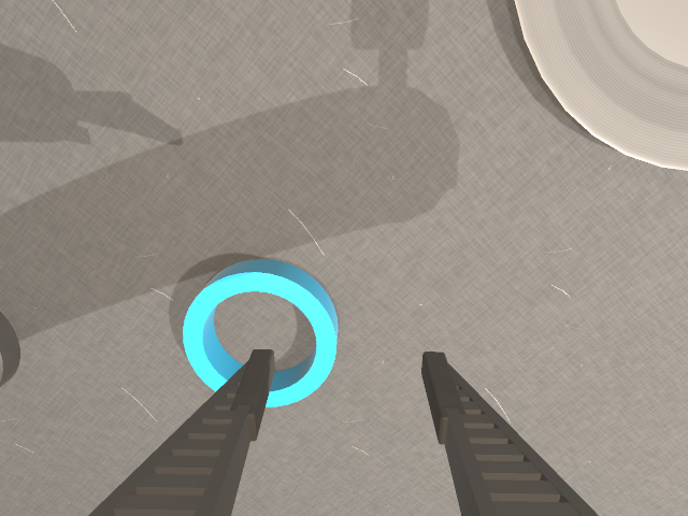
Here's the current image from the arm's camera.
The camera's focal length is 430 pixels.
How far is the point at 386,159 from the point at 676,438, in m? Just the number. 0.31
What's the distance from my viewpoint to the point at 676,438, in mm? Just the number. 331
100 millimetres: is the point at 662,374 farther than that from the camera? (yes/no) Yes
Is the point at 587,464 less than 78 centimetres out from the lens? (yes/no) Yes
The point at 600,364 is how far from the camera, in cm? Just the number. 31
